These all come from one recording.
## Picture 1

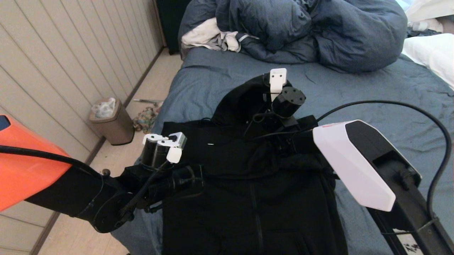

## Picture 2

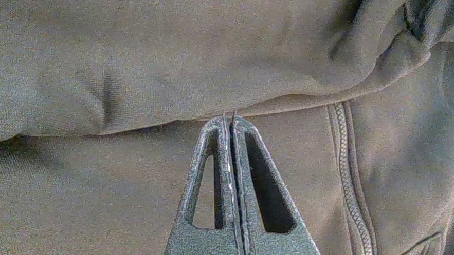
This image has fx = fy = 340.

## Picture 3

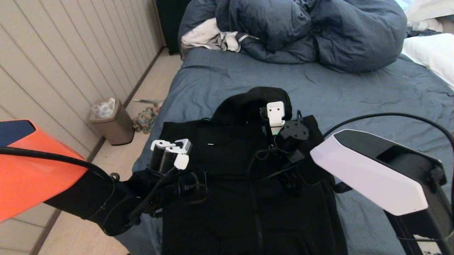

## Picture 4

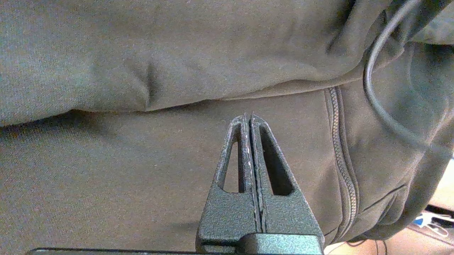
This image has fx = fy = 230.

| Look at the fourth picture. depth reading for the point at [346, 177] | 22.3 cm |
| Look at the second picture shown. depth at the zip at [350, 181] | 24.9 cm |
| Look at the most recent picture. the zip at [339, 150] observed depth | 22.1 cm |
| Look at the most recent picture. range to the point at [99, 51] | 12.3 cm |
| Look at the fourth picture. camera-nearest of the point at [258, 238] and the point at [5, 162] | the point at [258, 238] |
